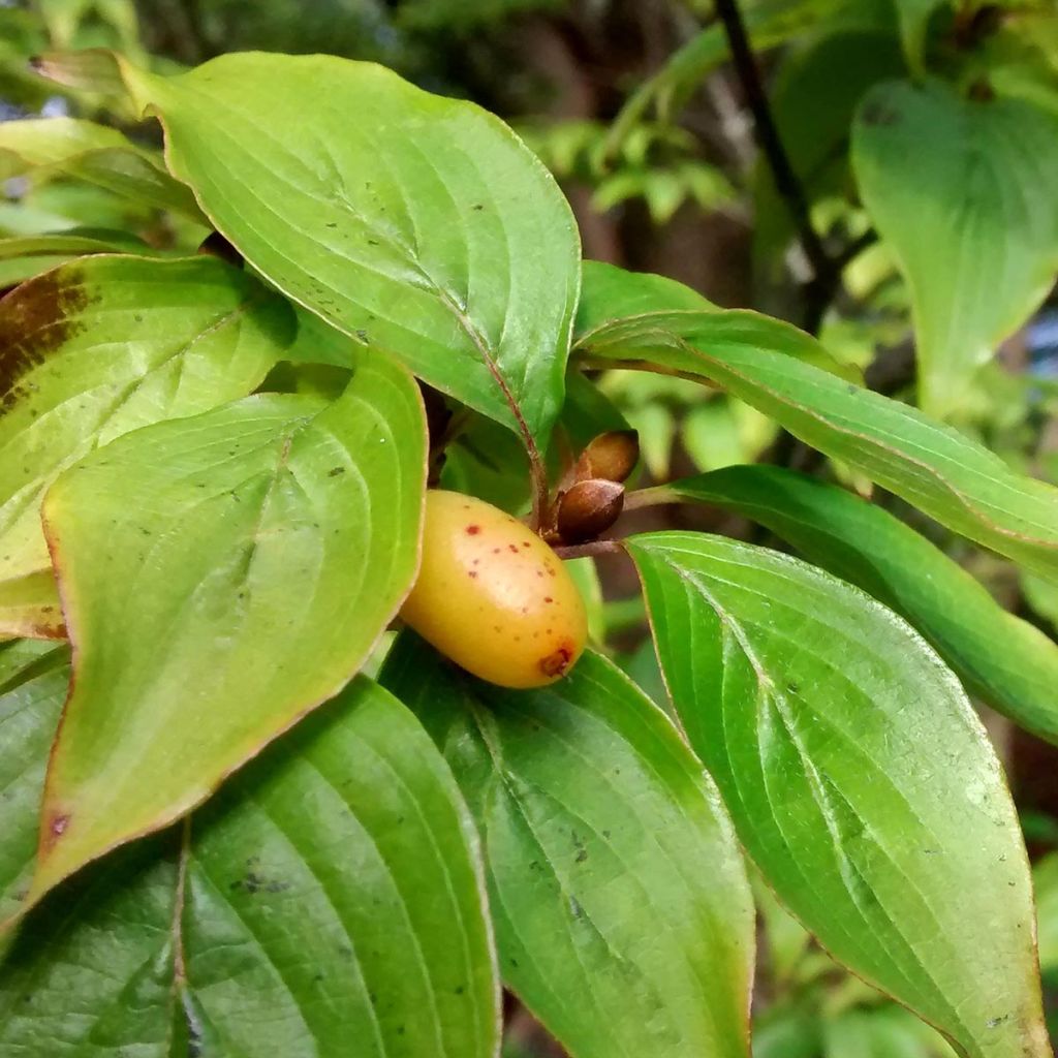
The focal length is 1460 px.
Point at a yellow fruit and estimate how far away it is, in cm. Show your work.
Location: (494, 596)
Endpoints: (427, 494), (558, 678)
Size in pixels = √((558 − 427)² + (678 − 494)²) = 226 px
True size ≈ 1.6 cm
Depth = focal length × true size ÷ size in pixels = 1460 × 1.6 ÷ 226 = 10.3 cm
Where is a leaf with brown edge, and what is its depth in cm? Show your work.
Location: (219, 595)
Endpoints: (29, 899), (389, 362)
Size in pixels = √((389 − 29)² + (899 − 362)²) = 647 px
True size ≈ 4.1 cm
Depth = focal length × true size ÷ size in pixels = 1460 × 4.1 ÷ 647 = 9.3 cm
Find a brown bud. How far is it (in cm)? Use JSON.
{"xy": [589, 509], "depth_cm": 11.6}
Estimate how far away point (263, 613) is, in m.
0.091
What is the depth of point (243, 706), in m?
0.087
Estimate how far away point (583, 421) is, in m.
0.140
